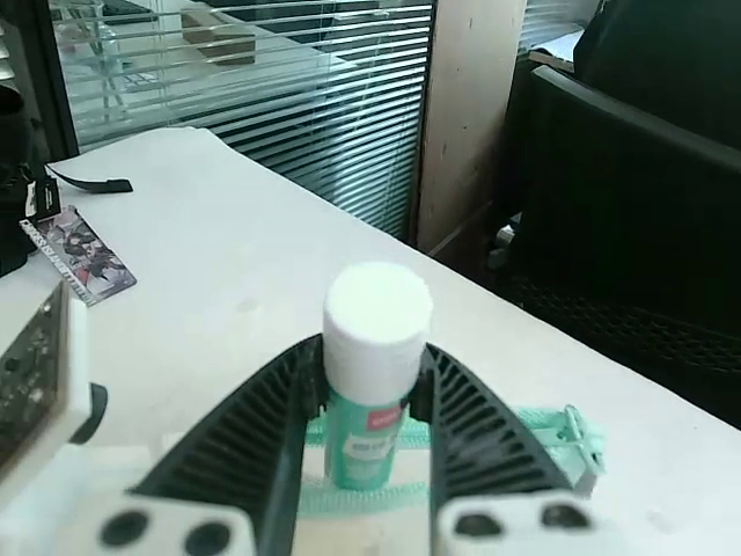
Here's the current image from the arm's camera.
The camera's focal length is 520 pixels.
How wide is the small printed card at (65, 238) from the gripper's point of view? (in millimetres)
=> about 45 millimetres
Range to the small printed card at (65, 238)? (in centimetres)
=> about 45.8 centimetres
